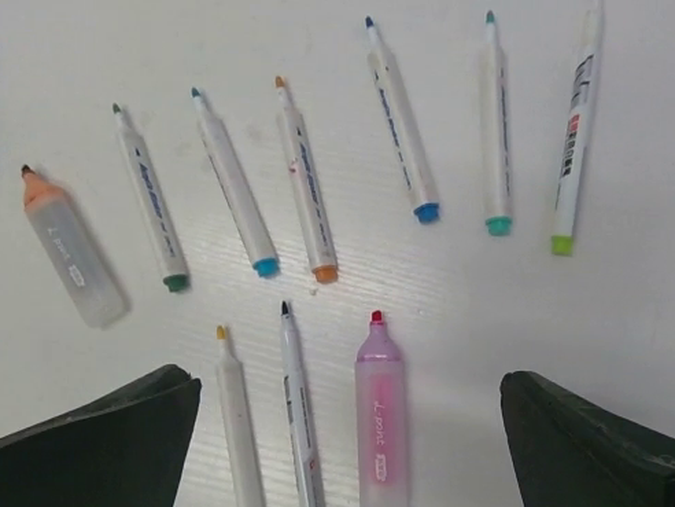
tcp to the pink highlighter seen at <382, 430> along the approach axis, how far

46 mm.

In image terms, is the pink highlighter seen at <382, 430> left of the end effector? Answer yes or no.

No

